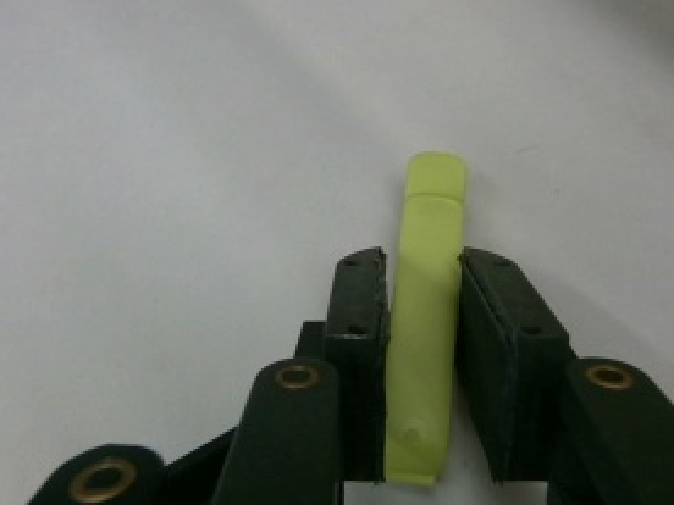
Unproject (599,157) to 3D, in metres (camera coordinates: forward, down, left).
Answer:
(0.117, -0.022, -0.060)

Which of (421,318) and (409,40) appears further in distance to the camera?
(409,40)

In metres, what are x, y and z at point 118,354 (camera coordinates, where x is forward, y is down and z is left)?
(0.113, 0.021, 0.045)

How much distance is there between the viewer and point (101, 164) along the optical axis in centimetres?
13.5

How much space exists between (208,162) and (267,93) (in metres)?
0.024

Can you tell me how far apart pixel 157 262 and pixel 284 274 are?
1.15 inches

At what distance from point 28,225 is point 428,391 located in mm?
103

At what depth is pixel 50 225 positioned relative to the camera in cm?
12.9

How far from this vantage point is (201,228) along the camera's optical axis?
0.123m

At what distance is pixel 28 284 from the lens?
0.403 ft

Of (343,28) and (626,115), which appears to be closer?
(626,115)

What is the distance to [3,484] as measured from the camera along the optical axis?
104 millimetres

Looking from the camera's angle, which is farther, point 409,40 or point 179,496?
point 409,40

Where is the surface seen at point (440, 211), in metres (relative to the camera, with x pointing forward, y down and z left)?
(0.094, -0.007, -0.019)

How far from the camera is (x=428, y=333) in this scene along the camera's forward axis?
0.278ft

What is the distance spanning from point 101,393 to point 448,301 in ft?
0.237

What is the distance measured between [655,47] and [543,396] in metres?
0.107

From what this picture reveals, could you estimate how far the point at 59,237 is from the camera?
0.127 meters

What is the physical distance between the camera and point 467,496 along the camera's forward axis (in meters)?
0.092

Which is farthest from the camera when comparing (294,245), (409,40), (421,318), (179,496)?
(409,40)

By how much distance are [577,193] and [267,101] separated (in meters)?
0.079

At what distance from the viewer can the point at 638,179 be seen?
11.4cm

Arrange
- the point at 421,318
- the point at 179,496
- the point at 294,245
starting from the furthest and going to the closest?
the point at 294,245 > the point at 421,318 > the point at 179,496
